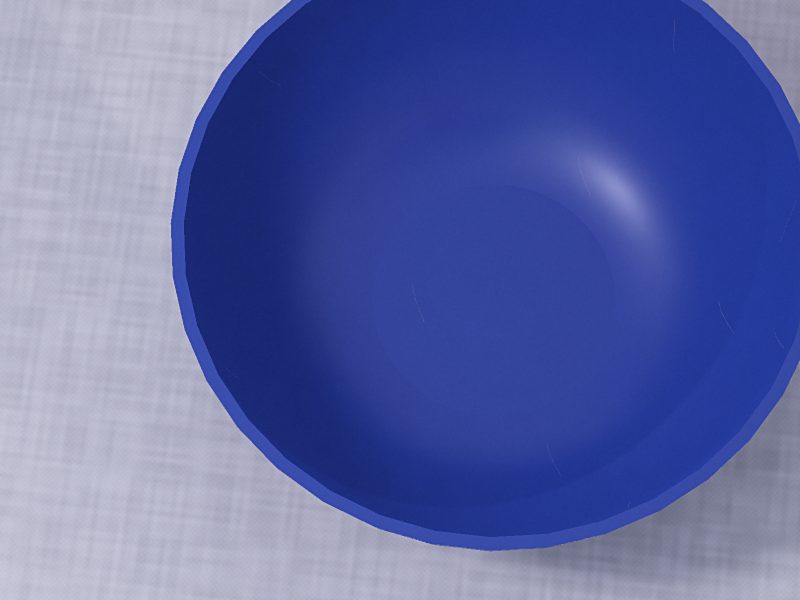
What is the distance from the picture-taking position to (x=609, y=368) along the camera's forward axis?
731mm

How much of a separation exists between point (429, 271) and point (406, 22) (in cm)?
6.1

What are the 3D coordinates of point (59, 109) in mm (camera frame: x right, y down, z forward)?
(-85, -48, 758)

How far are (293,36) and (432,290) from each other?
7.3cm

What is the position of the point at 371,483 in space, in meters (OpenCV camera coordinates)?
(-0.007, 0.043, 0.703)

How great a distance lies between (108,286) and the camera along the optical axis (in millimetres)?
744

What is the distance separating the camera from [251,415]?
2.255 feet

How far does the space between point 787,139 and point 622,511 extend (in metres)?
0.10

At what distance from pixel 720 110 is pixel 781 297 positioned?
50 millimetres

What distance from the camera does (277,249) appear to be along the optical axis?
2.391 ft

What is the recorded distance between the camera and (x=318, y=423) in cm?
71.3

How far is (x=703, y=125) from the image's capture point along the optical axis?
0.72 m

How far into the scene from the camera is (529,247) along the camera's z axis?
0.74 metres

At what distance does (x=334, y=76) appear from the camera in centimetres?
73.0

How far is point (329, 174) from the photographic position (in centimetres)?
73.8

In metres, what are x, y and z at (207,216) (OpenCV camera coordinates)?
(-0.045, -0.019, 0.706)

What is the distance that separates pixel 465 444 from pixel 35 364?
0.351 ft

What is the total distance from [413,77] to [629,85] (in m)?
0.05
